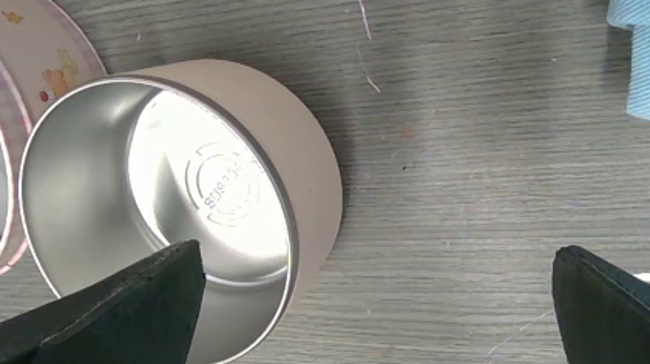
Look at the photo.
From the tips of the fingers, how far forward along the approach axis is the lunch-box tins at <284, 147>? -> About 2.6 in.
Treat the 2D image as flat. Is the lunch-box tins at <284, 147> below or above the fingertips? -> Above.
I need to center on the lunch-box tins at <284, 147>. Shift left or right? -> Left.
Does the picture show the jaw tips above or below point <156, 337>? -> Above.
